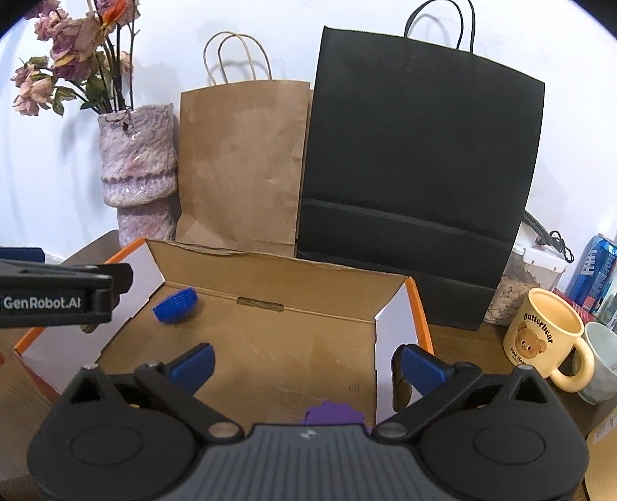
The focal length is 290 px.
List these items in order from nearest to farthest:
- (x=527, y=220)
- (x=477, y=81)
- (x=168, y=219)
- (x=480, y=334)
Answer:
(x=477, y=81), (x=527, y=220), (x=480, y=334), (x=168, y=219)

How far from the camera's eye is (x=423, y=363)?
4.27 inches

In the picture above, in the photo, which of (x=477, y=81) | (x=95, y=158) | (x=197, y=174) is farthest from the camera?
(x=95, y=158)

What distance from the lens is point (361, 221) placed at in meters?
0.309

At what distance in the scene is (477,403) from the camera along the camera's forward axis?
76 mm

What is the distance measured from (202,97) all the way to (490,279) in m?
0.457

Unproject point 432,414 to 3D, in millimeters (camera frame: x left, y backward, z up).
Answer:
(-31, -61, -34)

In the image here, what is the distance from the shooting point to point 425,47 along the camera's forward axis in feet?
0.665

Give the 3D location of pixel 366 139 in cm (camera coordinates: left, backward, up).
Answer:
(-5.8, -26.6, 14.3)

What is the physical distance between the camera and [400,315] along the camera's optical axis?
27.5cm

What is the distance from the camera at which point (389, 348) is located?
267 millimetres

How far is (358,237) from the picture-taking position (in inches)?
12.57

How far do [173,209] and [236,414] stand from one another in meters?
0.367

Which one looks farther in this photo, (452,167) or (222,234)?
(222,234)

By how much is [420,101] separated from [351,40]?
3.82 inches

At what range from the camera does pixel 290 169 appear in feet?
1.127

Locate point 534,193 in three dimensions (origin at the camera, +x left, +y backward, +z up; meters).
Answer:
(-0.354, -0.334, 0.134)

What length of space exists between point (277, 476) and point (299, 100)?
0.369 meters

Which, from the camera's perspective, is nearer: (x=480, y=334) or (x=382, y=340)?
(x=382, y=340)

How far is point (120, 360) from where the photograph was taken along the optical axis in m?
0.242

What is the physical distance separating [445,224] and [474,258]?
0.057 metres

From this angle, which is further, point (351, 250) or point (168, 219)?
point (168, 219)

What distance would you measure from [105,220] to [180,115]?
1.167 feet
